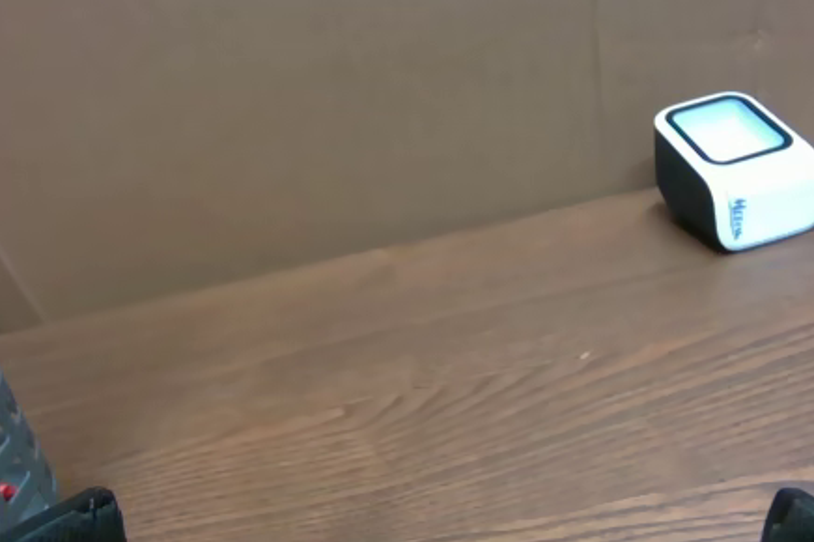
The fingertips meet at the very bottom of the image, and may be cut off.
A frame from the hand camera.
Which way is the scanner from the fingertips, left or right, and how far? [cm] No need to be exact.
=> Right 22 cm
What is the forward (approach-axis) distance from the jaw tips to the scanner? [cm] No need to be exact.
=> Approximately 37 cm
